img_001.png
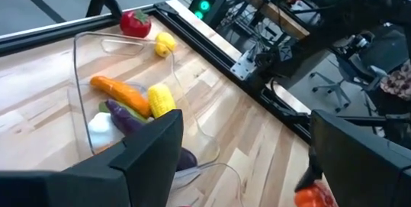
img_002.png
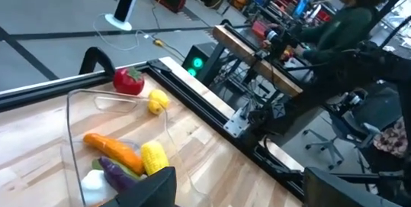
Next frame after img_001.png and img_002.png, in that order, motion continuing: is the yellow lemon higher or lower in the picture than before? lower
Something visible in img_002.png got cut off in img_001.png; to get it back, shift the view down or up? up
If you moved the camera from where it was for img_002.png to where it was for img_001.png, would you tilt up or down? down
